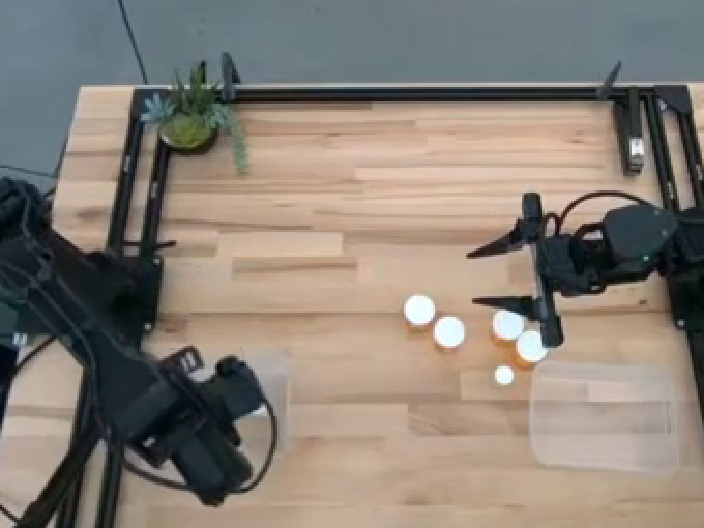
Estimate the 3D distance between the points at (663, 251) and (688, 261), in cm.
3.8
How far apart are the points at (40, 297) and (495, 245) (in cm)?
48.8
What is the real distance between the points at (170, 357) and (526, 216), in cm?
47.0
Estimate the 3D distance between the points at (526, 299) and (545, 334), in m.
0.045
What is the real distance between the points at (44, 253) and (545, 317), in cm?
52.4
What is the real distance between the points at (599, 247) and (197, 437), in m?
0.484
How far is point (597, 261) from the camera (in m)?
0.760
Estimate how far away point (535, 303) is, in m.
0.770
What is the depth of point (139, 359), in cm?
63.0
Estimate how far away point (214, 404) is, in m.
0.761
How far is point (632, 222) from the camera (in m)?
0.697
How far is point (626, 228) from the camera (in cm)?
69.5
